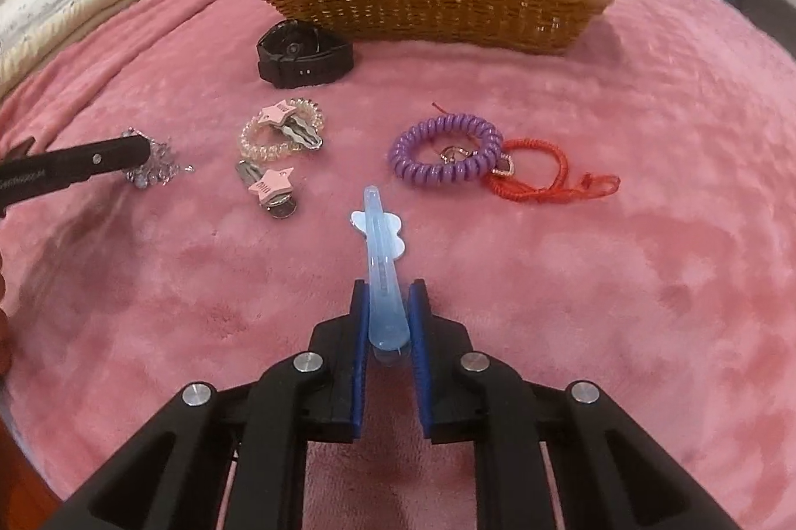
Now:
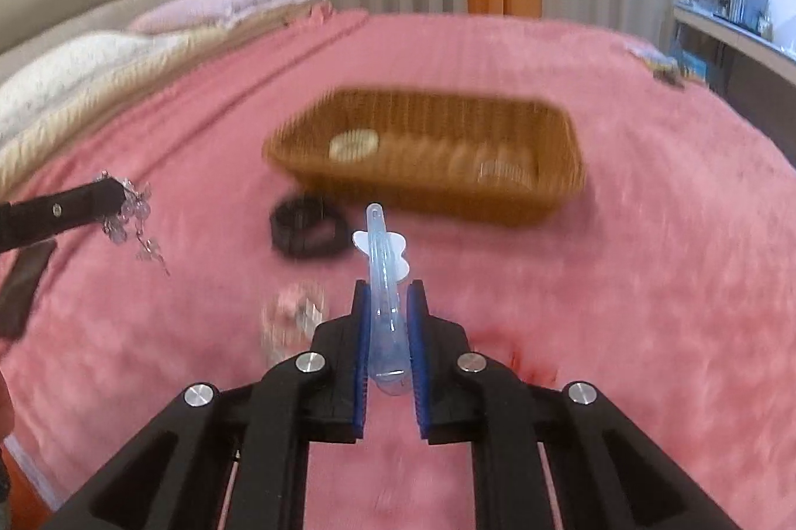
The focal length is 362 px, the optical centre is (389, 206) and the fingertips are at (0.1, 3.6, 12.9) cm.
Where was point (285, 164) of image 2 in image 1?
out of view
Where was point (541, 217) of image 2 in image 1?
[566, 40]
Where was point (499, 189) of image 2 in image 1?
out of view
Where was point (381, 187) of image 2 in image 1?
[382, 4]
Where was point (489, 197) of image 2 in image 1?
out of view
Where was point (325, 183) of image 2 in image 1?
[319, 4]
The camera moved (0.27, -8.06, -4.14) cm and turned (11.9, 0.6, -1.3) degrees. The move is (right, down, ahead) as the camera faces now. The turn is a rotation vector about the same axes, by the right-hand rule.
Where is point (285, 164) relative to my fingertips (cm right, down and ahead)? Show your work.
Match in image 1: out of view, so can't triangulate
Depth by eye ≈ 30.5 cm
Right of the camera ≈ -9.1 cm
Down from the camera ≈ -3.7 cm
Offset = (right, down, depth) - fingertips = (-9.1, -3.7, 30.5) - (0.1, 3.6, 12.9) = (-9.2, -7.3, 17.6) cm
Between the fingers? no
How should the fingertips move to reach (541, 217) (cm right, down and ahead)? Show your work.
Match in image 1: (566, 40)
Lens distortion: too large to triangulate
Depth by eye ≈ 27.4 cm
Right of the camera ≈ 12.3 cm
Down from the camera ≈ 0.9 cm
Offset = (right, down, depth) - fingertips = (12.3, 0.9, 27.4) - (0.1, 3.6, 12.9) = (12.2, -2.7, 14.5) cm
Between the fingers? no
